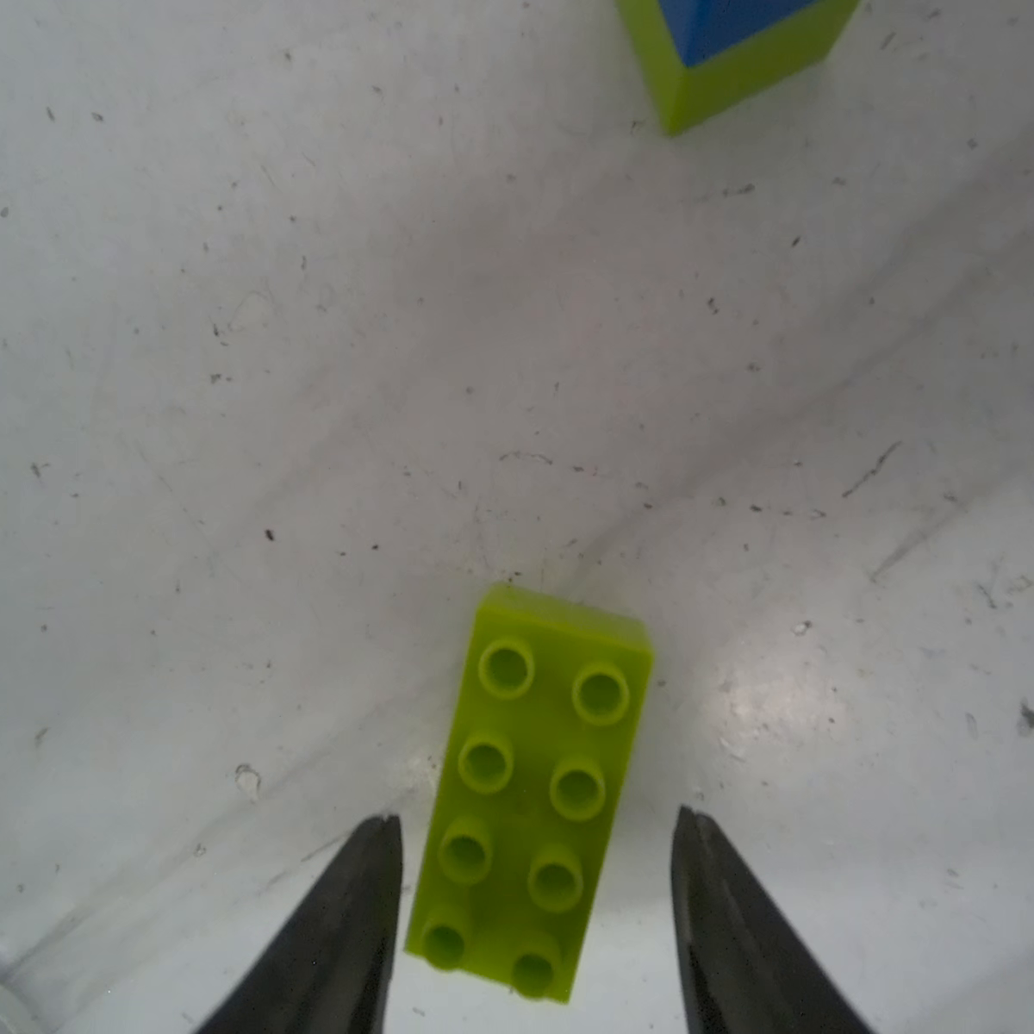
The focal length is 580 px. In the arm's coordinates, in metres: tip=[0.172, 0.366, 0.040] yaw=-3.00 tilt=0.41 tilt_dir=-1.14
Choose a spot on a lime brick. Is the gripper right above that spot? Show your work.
Lime brick: pixel (537, 717)
Going straight down, the gripper lands at: (541, 843)
Error right in the picture ≈ -0.001 m
Error up in the picture ≈ 0.019 m
Picture right, in the arm's axes = (cos(yaw), sin(yaw)) = (cos(-3.00), sin(-3.00)) = (-0.990, -0.141)
Picture up, in the arm's axes = (-sin(yaw), cos(yaw)) = (0.141, -0.990)
Move = error right × picture right + error up × picture up = -0.001 × (-0.990, -0.141) + 0.019 × (0.141, -0.990) = (0.004, -0.019) m
New position = tip + move = (0.172, 0.366) + (0.004, -0.019) = (0.176, 0.347) m
Length of the move = √(0.004² + (-0.019)²) = 0.019 m
Lined up (within 0.02 m)? 0.019 < 0.02, so yes
